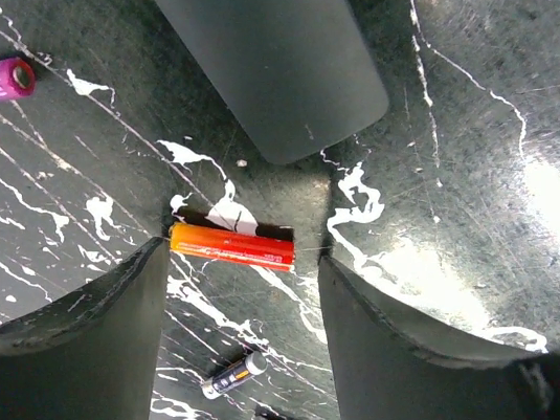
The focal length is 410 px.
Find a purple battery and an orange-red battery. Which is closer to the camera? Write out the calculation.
Purple battery: pixel (7, 79), depth ~ 10.7 cm
Orange-red battery: pixel (188, 239), depth ~ 14.0 cm
Compare the depths: 10.7 < 14.0
Answer: purple battery
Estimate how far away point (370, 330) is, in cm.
8.9
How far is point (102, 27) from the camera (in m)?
0.106
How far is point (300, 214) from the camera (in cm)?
13.9
